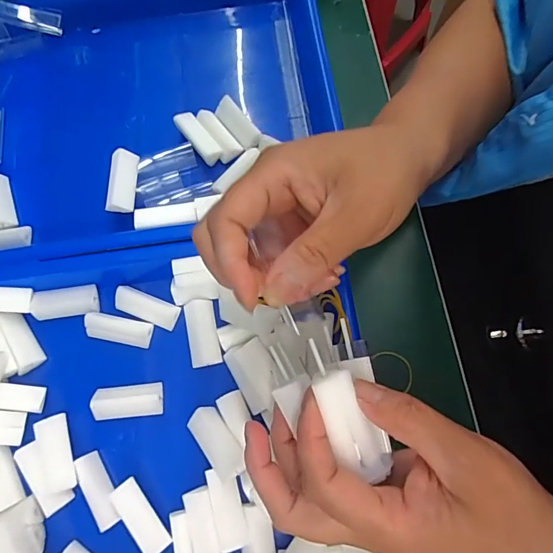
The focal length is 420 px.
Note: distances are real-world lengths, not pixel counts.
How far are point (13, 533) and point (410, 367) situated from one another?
271mm

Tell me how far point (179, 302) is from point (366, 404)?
0.160 meters

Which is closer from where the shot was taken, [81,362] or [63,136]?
[81,362]

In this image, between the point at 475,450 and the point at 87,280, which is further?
the point at 87,280

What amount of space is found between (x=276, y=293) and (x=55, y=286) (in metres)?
0.202

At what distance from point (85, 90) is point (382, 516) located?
15.70 inches

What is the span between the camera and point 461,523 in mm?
176

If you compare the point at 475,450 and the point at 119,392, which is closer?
the point at 475,450

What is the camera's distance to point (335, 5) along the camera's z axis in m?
0.393

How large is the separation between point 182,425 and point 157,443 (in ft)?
0.067

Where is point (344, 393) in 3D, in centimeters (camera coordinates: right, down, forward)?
(3.0, 5.3, 19.7)

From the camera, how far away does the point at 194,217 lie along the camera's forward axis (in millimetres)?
308

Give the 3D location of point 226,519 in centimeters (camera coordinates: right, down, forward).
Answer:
(-3.1, 14.6, 25.8)

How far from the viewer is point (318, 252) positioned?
0.587 ft

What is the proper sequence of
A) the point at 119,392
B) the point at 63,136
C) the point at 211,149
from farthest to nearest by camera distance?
the point at 63,136, the point at 211,149, the point at 119,392

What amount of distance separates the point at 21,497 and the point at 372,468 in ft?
0.741

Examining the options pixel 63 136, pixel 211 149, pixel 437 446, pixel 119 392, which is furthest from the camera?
pixel 63 136

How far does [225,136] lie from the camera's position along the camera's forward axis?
0.339 meters

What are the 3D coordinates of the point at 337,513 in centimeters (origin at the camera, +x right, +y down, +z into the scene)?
(2.4, 9.7, 17.8)

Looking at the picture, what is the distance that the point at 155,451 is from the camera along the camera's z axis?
0.920 ft

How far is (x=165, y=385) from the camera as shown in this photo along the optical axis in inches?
11.52

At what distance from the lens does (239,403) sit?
0.942 ft

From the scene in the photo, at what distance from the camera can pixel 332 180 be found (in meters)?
0.189
